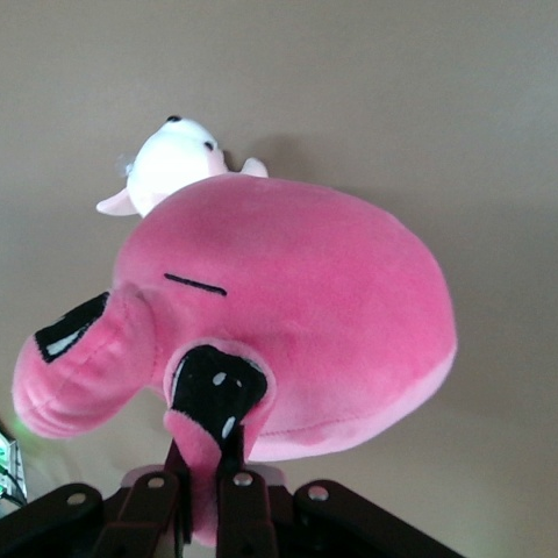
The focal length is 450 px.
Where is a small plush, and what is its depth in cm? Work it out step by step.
Pixel: (277, 307)
Endpoints: (127, 240), (344, 449)
Apparent size = sqrt((344 - 127)**2 + (449 - 240)**2) = 301 px
Actual size ~ 11.4 cm
Depth = focal length * actual size / apparent size = 450 * 11.4 / 301 = 17.0 cm
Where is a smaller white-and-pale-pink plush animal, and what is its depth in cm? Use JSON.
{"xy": [181, 156], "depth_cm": 42.8}
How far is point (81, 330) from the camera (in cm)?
15.3
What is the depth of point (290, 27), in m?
0.499
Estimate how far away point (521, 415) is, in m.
0.511
